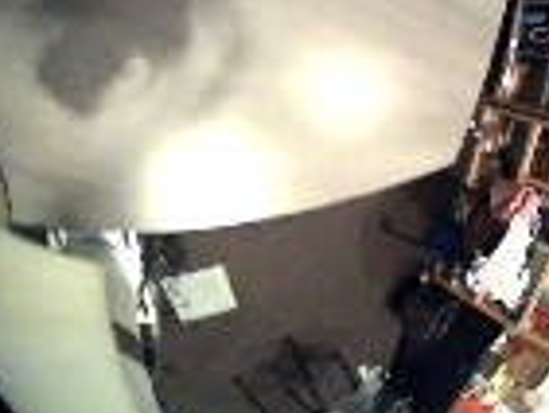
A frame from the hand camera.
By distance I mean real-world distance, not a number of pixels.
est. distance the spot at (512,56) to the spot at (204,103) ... 198.8 cm
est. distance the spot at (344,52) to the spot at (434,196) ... 177.1 cm
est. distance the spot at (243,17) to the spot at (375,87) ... 18.5 cm
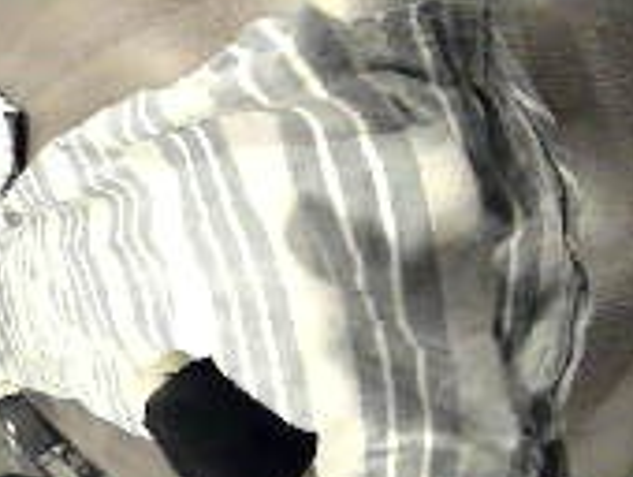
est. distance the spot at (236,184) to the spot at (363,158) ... 5.1 cm
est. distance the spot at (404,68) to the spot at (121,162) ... 13.7 cm
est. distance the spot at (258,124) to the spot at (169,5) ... 10.9 cm
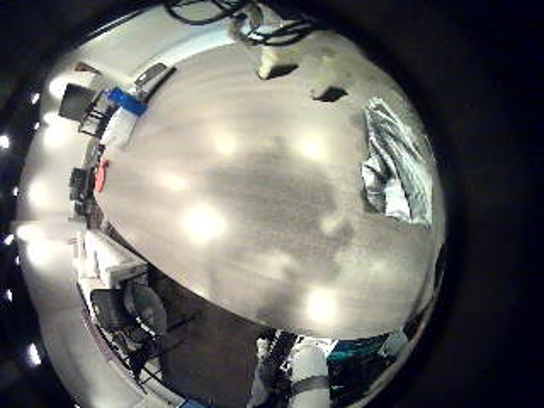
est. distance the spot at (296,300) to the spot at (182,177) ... 34.4 cm
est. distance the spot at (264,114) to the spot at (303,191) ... 18.8 cm
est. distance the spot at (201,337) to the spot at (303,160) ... 180.2 cm
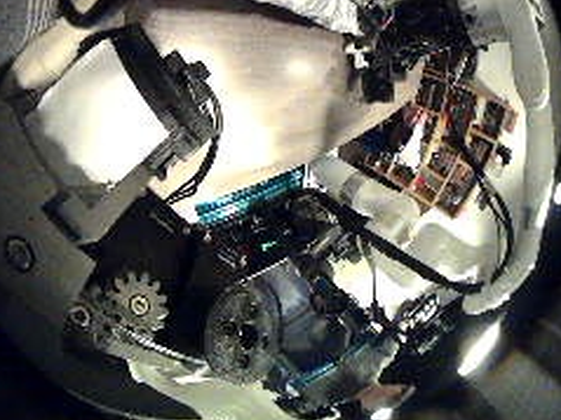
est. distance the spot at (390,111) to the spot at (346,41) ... 36.5 cm
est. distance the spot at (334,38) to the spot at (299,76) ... 10.1 cm
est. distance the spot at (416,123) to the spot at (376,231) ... 152.7 cm
